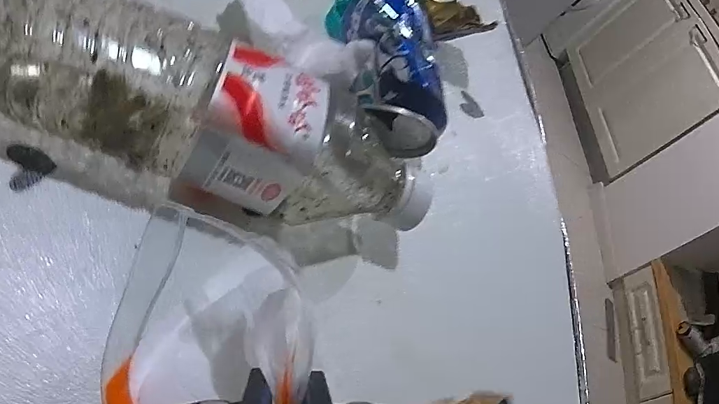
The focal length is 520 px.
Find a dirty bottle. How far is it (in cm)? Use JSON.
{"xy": [175, 103], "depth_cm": 19.4}
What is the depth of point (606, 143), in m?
1.98
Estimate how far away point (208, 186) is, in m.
0.23
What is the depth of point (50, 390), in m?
0.18
